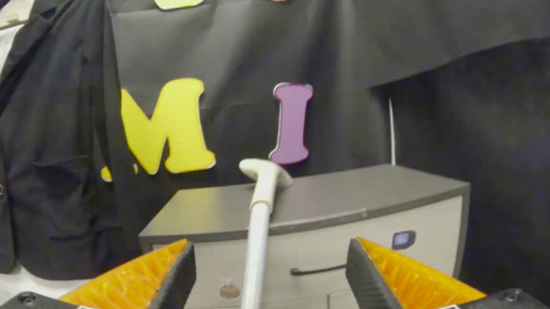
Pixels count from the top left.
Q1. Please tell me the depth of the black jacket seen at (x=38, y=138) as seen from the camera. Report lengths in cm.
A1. ~40.4 centimetres

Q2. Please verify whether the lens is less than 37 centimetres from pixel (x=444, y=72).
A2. no

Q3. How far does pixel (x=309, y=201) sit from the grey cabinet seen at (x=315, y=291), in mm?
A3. ~178 millimetres

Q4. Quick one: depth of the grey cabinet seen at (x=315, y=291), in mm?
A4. ~445 millimetres

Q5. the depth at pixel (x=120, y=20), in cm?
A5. ~79.9 centimetres

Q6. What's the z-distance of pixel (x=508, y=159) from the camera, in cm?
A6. ~54.8 centimetres

